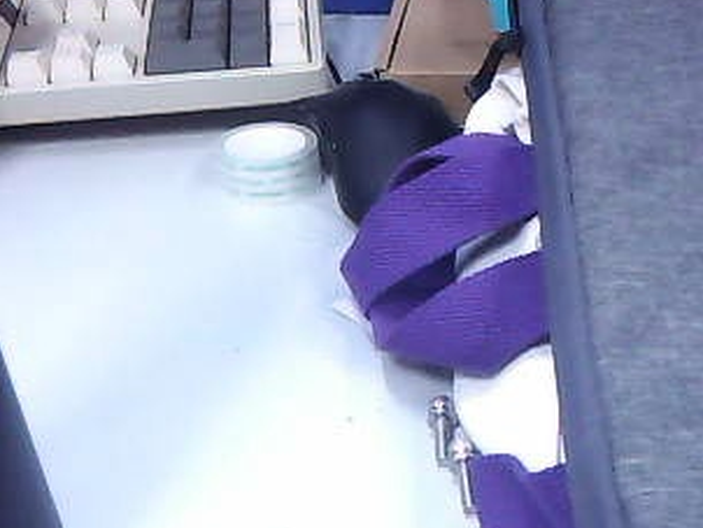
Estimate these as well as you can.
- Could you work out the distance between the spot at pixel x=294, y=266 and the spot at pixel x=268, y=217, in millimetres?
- It comes to 45 millimetres.
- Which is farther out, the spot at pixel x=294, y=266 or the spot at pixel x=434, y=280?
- The spot at pixel x=294, y=266, by depth.
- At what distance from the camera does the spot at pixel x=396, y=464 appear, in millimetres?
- It's about 329 millimetres away.
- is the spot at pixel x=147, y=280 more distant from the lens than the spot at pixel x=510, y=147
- yes
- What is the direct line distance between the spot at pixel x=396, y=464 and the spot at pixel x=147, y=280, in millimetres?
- My estimate is 155 millimetres.
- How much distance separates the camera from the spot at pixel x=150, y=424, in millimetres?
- Roughly 358 millimetres.
